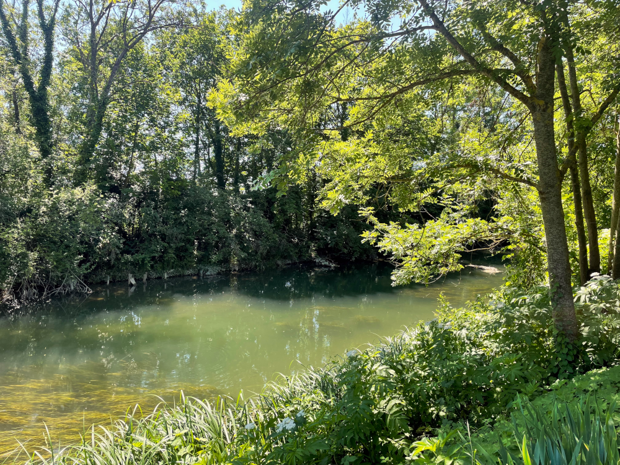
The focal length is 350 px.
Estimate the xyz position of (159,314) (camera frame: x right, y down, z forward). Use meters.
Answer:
(-3.91, 2.13, 9.20)

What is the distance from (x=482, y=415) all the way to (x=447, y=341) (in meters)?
0.61

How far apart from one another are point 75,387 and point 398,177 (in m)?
5.55

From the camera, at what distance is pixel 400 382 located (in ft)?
8.63

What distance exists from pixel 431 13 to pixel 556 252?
2.15 metres

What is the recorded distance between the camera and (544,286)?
3662 millimetres

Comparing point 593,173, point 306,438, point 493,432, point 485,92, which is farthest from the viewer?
point 593,173

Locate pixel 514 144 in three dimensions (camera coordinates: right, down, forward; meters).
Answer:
(2.55, -1.09, 4.41)

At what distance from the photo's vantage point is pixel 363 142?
3959 millimetres

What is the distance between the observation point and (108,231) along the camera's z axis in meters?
11.5

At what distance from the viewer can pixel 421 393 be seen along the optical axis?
2498 millimetres

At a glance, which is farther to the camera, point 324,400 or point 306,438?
point 324,400

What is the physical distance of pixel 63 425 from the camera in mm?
4152

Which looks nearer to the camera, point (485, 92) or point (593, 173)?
point (485, 92)

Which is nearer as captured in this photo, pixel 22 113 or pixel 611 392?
pixel 611 392

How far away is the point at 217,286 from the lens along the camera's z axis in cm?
1261

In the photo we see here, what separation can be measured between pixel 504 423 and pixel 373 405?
901 millimetres

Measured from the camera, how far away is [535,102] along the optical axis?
2828 millimetres

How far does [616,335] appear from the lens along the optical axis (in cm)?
254

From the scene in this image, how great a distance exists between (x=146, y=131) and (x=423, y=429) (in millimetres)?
16151

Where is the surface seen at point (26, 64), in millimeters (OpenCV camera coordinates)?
(-10331, -6121, 12922)

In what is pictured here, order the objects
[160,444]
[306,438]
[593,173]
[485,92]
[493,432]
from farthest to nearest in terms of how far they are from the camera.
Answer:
[593,173]
[485,92]
[160,444]
[306,438]
[493,432]

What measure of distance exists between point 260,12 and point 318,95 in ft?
3.04
